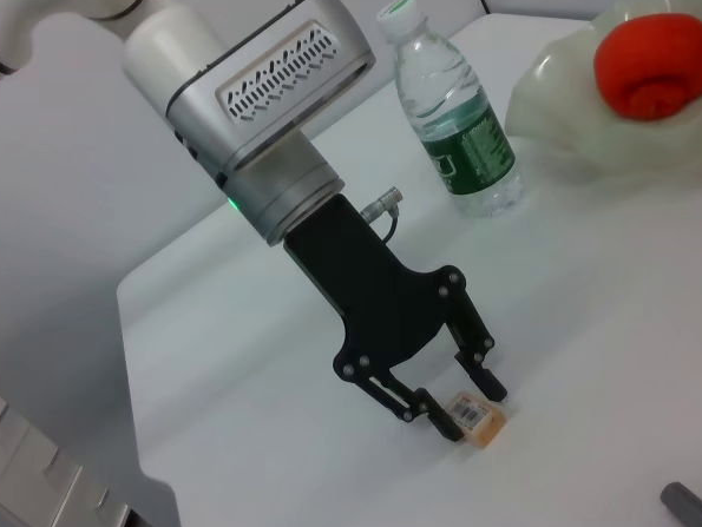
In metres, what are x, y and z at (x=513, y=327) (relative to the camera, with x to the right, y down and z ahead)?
(0.106, 0.042, 0.467)

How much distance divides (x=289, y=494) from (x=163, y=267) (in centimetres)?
48.2

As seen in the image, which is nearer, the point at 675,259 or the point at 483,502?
the point at 483,502

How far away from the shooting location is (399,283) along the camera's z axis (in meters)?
0.384

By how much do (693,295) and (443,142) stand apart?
0.213 meters

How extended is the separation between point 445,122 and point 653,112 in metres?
0.160

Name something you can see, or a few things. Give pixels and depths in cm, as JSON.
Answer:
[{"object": "bottle", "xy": [459, 116], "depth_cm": 53.2}, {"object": "eraser", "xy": [483, 417], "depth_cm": 40.4}]

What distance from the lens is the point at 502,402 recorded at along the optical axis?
42.3 centimetres

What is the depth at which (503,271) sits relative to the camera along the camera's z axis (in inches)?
20.37

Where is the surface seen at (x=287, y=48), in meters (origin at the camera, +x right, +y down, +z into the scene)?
(-0.029, -0.099, 0.328)

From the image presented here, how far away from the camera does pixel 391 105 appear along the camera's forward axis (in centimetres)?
89.3

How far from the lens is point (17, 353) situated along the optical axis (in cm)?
91.7

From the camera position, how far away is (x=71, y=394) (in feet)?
3.177

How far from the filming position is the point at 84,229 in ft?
2.919

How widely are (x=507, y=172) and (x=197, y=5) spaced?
0.478 m

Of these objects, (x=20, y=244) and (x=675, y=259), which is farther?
(x=20, y=244)

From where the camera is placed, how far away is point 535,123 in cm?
57.5

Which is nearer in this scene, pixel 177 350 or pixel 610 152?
pixel 610 152
